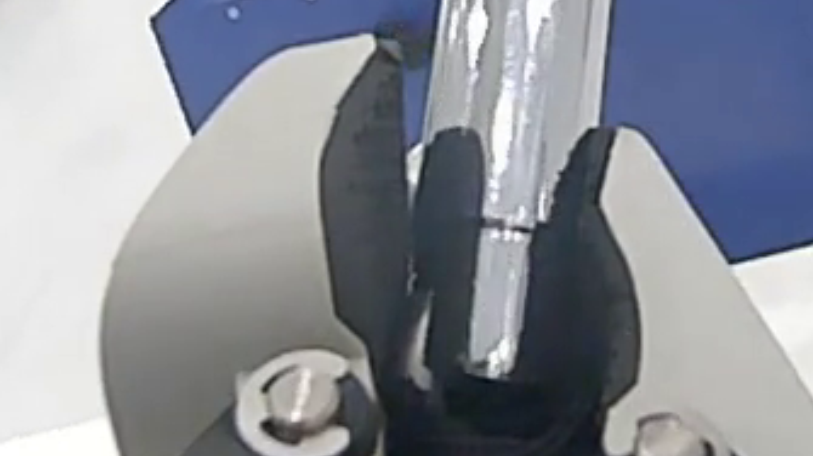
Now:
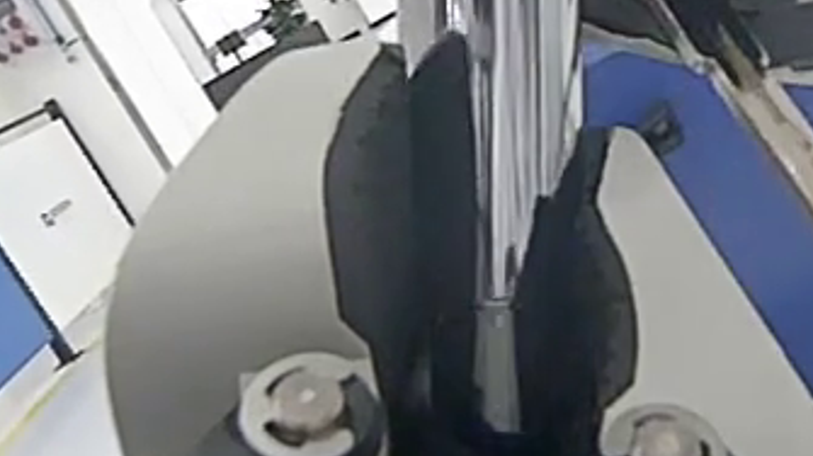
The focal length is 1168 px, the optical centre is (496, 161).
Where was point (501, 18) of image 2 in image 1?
moved
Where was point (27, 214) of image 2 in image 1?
out of view
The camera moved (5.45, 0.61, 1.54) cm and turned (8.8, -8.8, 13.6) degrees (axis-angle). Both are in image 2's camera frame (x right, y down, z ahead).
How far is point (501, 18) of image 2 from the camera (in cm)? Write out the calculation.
Match in image 1: it moved, so can't triangulate
Depth ≈ 12.6 cm
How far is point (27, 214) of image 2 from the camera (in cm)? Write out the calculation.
Match in image 1: out of view, so can't triangulate
Depth ≈ 584.8 cm
